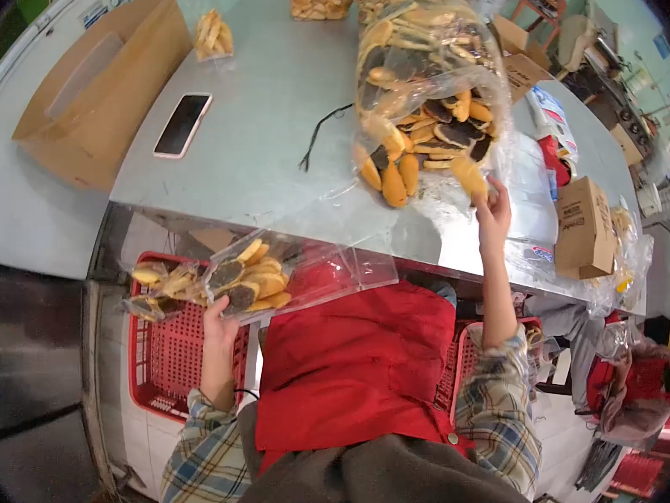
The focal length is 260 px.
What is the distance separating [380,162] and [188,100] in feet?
1.48

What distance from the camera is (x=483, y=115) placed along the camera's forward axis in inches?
16.57

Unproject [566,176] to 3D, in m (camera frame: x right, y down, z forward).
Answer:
(0.645, -0.211, 0.492)

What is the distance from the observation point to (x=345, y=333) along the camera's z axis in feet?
1.53

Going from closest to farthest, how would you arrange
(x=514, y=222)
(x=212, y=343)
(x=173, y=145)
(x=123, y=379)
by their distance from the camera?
(x=212, y=343)
(x=173, y=145)
(x=514, y=222)
(x=123, y=379)

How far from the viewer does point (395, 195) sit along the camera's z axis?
45.1 cm

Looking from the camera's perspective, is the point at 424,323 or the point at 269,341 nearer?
the point at 269,341

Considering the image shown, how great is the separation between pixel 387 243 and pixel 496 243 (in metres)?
0.19

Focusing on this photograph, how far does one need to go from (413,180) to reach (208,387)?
1.730 ft

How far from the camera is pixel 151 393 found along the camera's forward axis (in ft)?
2.40

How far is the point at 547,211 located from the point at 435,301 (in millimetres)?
399

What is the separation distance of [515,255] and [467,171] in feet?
0.85

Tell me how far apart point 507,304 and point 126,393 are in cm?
152.3

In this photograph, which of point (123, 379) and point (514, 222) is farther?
point (123, 379)

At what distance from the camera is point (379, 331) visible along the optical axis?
482 mm

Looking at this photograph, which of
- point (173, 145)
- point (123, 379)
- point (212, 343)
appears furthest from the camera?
point (123, 379)

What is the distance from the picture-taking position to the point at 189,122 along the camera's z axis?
444 millimetres

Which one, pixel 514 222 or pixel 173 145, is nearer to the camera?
pixel 173 145

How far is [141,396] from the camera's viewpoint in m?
0.67

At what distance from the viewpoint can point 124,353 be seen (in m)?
0.84

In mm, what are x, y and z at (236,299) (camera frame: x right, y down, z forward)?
(-149, 72, 373)

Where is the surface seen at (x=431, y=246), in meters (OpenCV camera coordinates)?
(0.183, -0.009, 0.474)

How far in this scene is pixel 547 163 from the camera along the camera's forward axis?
0.52m
